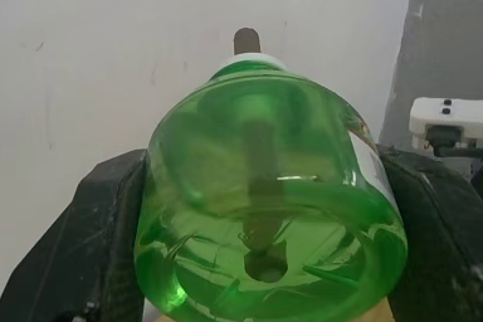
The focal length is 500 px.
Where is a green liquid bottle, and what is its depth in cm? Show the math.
Pixel: (272, 234)
Endpoints: (146, 182), (399, 217)
Apparent span = √((399 − 146)² + (217 − 182)²) = 255 px
Actual span ≈ 3.9 cm
Distance from the camera = focal length × actual span ÷ apparent span = 500 × 3.9 ÷ 255 = 7.6 cm
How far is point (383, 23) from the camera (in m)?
0.619
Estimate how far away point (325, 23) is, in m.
0.476
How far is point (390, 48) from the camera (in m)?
0.670
